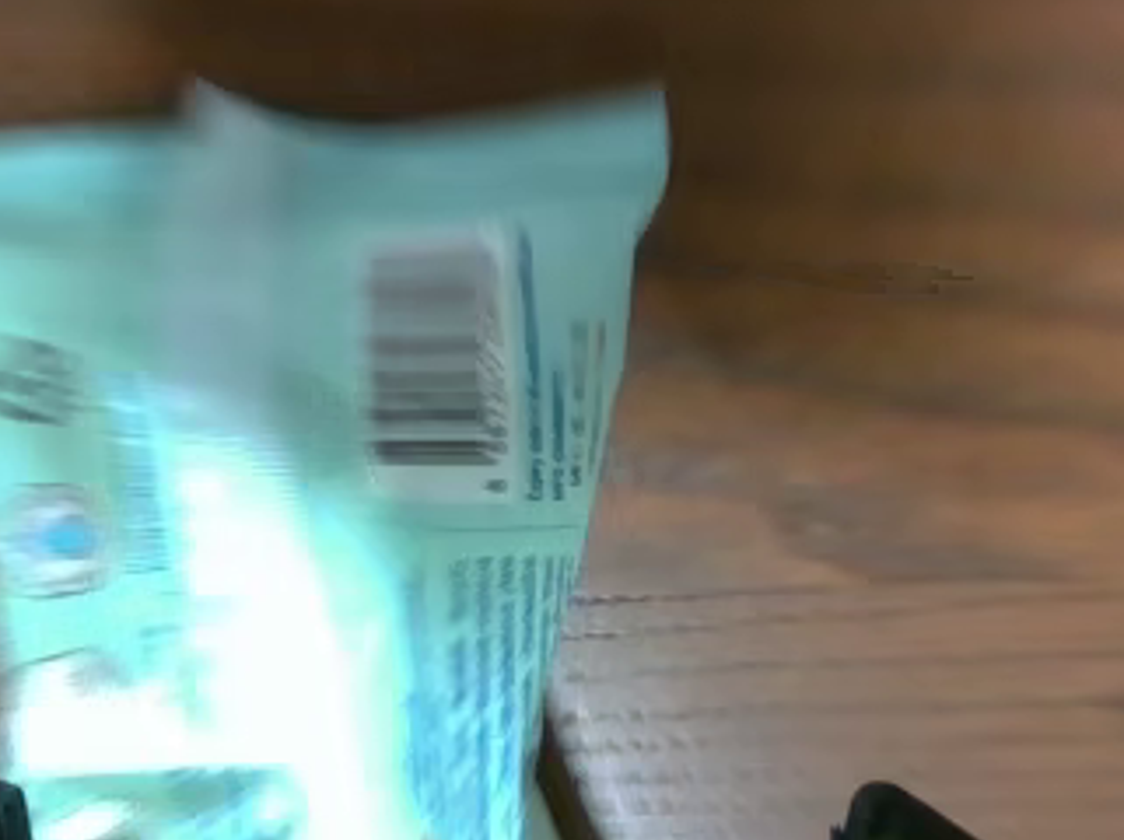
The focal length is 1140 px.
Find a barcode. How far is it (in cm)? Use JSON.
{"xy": [439, 404], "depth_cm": 12.1}
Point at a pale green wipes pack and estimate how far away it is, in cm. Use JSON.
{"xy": [267, 316], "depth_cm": 12.1}
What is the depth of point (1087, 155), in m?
0.13
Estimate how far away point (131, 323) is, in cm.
12.4
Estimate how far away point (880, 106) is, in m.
0.13
